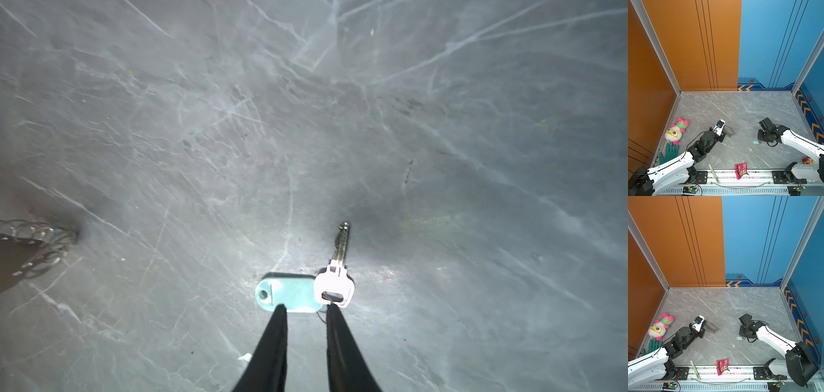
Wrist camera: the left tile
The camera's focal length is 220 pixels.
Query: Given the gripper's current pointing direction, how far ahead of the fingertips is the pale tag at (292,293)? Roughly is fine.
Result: 4cm
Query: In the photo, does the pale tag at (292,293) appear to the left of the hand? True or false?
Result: true
